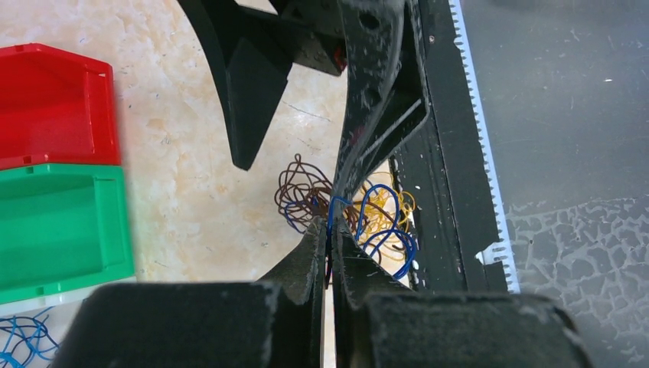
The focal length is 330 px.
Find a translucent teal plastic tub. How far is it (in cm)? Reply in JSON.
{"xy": [66, 252], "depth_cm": 37.2}
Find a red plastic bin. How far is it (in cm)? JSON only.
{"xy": [57, 101], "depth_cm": 39.2}
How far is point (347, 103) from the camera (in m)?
0.141
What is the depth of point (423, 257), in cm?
40.6
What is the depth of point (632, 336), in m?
0.409
